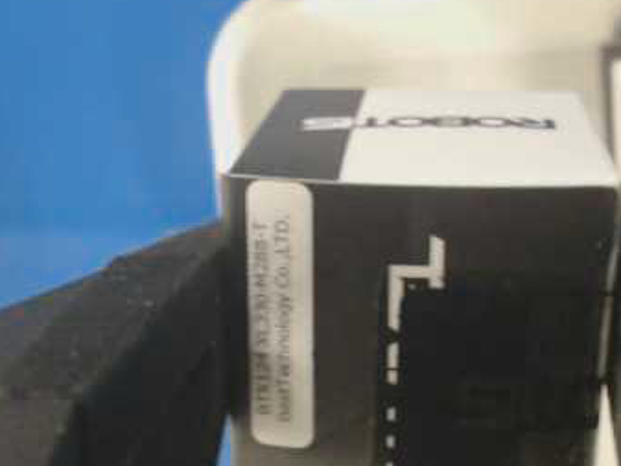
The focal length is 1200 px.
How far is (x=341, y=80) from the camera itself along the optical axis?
1.175 feet

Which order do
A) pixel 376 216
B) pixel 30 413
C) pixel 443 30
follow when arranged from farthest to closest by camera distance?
pixel 443 30 > pixel 376 216 > pixel 30 413

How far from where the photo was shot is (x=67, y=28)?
375 millimetres

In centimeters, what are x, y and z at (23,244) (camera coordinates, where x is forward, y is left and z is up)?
(38.9, 9.2, -0.4)

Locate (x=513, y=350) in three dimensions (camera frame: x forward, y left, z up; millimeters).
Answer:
(135, -23, -13)

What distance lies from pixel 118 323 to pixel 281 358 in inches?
1.55

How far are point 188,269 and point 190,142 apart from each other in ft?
0.837

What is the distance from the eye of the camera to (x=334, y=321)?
0.450ft

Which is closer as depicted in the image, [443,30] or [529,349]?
[529,349]

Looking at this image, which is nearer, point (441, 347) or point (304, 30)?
point (441, 347)

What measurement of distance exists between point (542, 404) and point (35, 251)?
277 millimetres

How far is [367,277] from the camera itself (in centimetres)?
13.4

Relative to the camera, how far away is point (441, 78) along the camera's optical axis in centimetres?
34.8

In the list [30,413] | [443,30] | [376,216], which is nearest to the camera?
[30,413]

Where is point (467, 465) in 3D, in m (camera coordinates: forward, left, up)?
(0.140, -0.018, -0.027)

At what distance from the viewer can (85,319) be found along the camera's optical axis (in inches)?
4.10

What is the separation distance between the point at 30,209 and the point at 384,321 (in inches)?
10.62

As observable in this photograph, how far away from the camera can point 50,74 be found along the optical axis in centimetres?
37.8

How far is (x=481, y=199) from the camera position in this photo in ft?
0.424

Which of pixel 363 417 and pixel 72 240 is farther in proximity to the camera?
pixel 72 240

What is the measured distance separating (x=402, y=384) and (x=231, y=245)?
2.5cm

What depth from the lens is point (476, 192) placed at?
0.129m

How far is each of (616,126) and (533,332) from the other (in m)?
0.186
